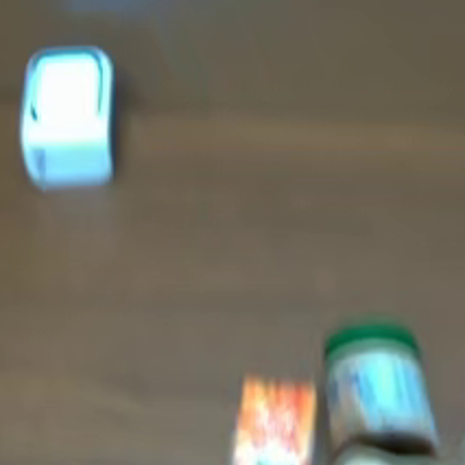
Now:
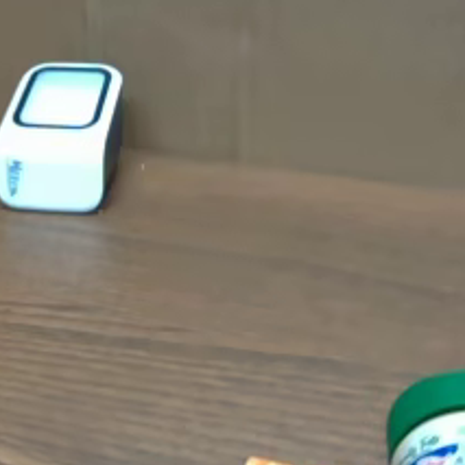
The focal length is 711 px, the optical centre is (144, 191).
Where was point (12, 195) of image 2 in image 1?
[41, 178]
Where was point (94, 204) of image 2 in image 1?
[107, 178]
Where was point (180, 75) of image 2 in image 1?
[156, 48]
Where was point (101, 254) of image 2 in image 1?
[121, 220]
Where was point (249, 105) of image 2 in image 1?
[216, 68]
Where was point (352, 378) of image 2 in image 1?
[305, 306]
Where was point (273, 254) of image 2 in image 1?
[247, 204]
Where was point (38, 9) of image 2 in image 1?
[29, 2]
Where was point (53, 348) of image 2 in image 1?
[104, 308]
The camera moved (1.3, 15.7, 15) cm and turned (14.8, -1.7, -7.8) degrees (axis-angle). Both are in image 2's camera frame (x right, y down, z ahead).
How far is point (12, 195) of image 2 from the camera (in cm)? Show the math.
Same point in image 1: (41, 178)
Lens distortion: small
With the camera's turn undone = (41, 178) rotated by (-14.8, 1.7, 7.8) degrees = (50, 351)
Shift in y = 351 - 195 = 156 px
Pixels from centre = 351 - 191 = 160 px
Depth = (focal length · move down - pixels from centre · move ahead) / shift = (711 · 15.7 - 160 · 15) / 156 = (11162.7 - 2400) / 156 = 8762.7 / 156 = 56.2 cm
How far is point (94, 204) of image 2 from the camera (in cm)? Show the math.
Same point in image 1: (107, 178)
Lens distortion: small
With the camera's turn undone = (107, 178) rotated by (-14.8, 1.7, 7.8) degrees = (117, 361)
Shift in y = 361 - 204 = 157 px
Pixels from centre = 361 - 191 = 170 px
Depth = (focal length · move down - pixels from centre · move ahead) / shift = (711 · 15.7 - 170 · 15) / 157 = (11162.7 - 2550) / 157 = 8612.7 / 157 = 54.9 cm
